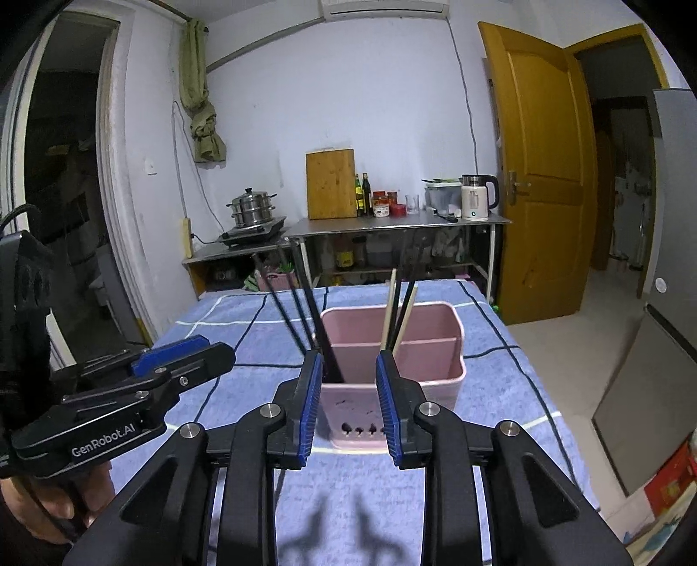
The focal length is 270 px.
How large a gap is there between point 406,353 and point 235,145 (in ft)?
6.061

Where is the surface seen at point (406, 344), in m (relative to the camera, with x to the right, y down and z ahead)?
(0.060, 0.052, 0.264)

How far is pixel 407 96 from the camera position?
132.7cm

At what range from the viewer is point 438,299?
22.46 inches

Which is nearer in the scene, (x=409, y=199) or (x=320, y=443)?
(x=320, y=443)

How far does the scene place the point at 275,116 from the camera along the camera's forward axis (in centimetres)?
143.9

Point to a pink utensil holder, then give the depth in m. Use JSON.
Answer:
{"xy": [436, 370], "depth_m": 0.272}

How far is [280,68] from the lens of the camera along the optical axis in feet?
4.195

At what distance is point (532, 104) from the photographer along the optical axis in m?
0.950

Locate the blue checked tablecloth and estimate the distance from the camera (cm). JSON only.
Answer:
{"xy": [492, 379], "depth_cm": 33.2}

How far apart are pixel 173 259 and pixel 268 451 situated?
1570mm

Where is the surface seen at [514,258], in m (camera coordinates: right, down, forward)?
(0.991, -0.205, 1.352)

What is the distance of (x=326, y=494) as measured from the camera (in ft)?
0.732

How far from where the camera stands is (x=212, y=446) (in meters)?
0.061

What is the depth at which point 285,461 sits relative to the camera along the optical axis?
0.062 meters

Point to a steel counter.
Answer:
(392, 220)

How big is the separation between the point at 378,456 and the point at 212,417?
0.245m

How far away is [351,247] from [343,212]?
222 millimetres

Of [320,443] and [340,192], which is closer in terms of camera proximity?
[320,443]

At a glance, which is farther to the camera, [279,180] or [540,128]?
[279,180]
